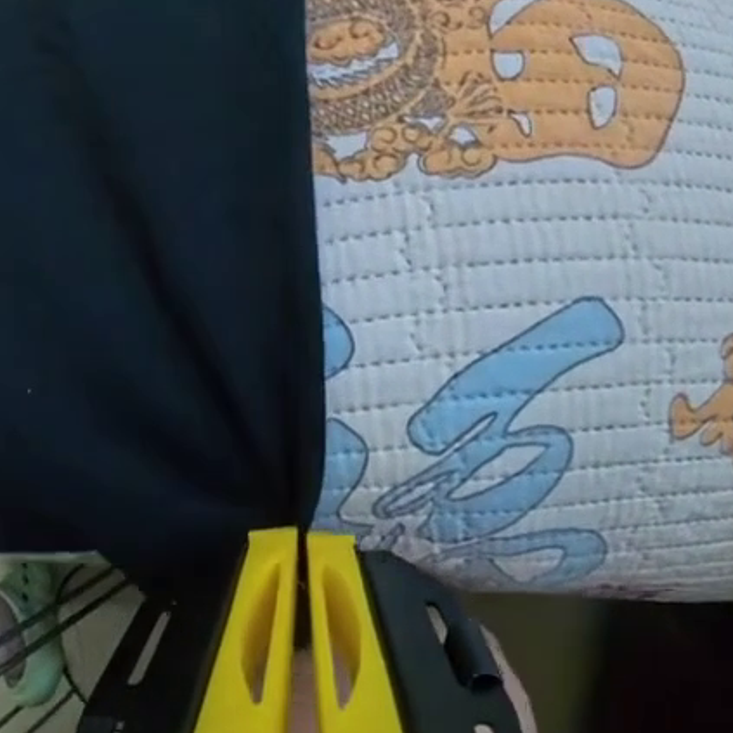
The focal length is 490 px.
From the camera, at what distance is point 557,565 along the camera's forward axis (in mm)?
179

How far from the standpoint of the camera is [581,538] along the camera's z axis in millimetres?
172

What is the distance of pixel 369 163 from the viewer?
0.169m

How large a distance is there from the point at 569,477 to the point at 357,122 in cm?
14.2

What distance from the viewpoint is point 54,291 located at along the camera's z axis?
0.170 m

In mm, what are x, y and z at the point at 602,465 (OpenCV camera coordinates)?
(84, 29, 162)

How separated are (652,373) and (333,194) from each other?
0.400 ft

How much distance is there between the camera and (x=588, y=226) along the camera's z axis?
16.2 centimetres

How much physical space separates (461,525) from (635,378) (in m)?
0.081

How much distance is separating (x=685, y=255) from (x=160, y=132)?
18.5cm

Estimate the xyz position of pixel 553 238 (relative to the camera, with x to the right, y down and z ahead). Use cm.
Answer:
(6.1, -4.6, 16.2)

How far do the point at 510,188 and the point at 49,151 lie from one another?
170 mm

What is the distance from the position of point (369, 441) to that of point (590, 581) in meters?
0.119

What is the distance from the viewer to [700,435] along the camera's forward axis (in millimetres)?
159

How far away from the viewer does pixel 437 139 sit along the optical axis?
0.551 feet

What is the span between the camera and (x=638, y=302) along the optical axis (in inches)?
6.30

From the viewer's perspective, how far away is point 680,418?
0.521 ft

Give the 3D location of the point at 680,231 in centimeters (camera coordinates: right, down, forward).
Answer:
(11.0, -5.6, 16.0)
